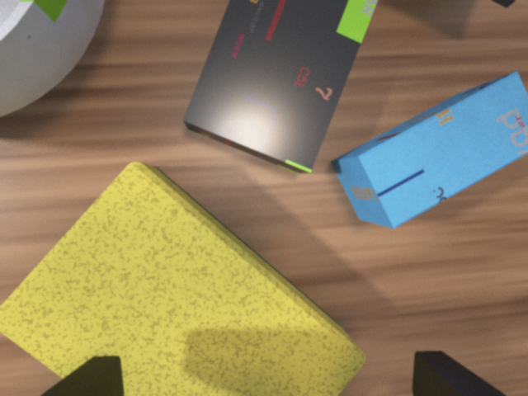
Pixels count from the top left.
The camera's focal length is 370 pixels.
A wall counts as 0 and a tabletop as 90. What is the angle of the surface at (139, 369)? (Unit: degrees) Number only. 90
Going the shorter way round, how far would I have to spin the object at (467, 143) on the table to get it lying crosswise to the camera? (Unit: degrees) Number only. 28
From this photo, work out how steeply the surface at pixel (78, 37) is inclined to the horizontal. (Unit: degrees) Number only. 80
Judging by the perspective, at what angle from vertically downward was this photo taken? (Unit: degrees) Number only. 7
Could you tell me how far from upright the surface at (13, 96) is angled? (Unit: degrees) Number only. 8
